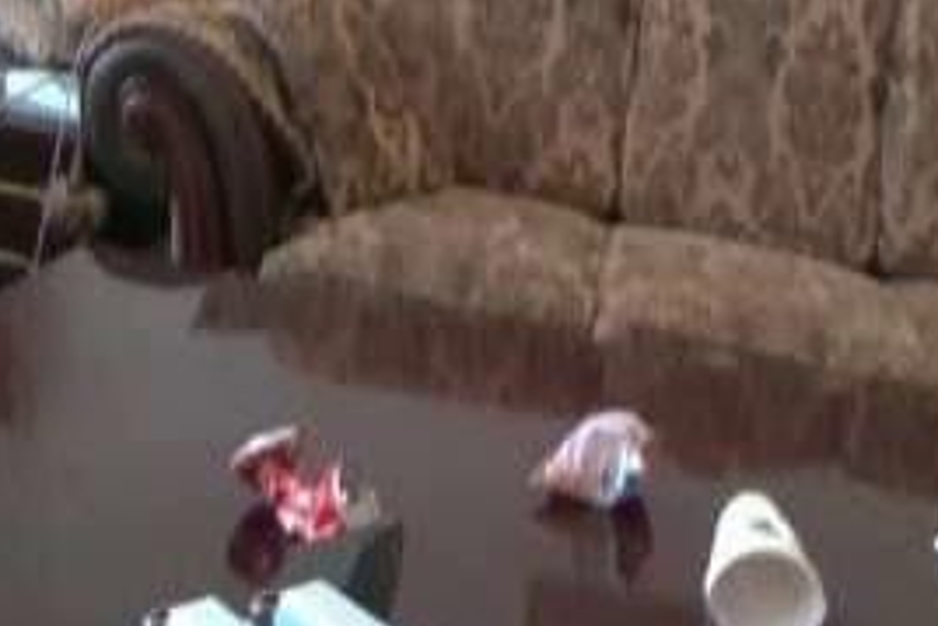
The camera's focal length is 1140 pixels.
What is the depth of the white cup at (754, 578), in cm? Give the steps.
Real size: about 7.6 cm
Opposite edges: (707, 604), (802, 553)
Size in the image = sqrt((802 - 707)^2 + (604 - 553)^2) = 108 px
Distance = focal length * real size / size in the image = 1140 * 7.6 / 108 = 80.2 cm
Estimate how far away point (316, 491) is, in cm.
86.7
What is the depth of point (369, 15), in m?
2.222
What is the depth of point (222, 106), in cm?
182.4
